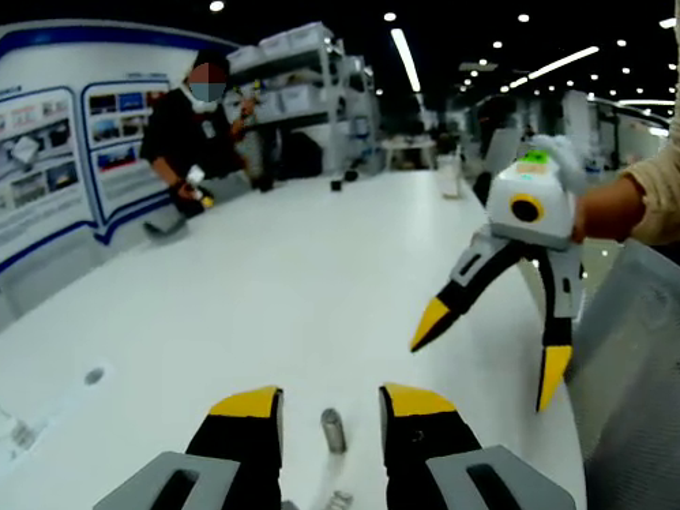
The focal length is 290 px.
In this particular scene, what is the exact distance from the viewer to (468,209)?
2.651 feet

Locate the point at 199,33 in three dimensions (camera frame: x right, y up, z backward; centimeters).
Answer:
(-142.7, 232.2, -209.9)

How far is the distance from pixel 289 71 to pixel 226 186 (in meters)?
1.714

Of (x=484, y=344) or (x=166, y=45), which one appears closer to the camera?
(x=484, y=344)

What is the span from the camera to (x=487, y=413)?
0.219m

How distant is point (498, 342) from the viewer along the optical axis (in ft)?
0.995

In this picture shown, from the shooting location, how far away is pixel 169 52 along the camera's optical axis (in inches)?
72.45

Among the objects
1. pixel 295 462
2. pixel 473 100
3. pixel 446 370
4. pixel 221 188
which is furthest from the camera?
pixel 473 100

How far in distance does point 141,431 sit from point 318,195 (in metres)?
1.100

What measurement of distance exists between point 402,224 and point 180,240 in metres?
0.711

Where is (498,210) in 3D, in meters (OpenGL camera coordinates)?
(0.124, 0.034, -0.202)

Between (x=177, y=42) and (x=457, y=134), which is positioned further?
(x=457, y=134)

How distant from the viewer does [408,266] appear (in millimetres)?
518

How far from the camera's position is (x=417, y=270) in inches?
19.74

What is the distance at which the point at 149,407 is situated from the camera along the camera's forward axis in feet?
0.824

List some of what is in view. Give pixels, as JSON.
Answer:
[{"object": "person", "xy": [205, 123]}]

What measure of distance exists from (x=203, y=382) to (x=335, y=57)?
279.2 cm

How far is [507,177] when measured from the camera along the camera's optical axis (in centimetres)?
18.0
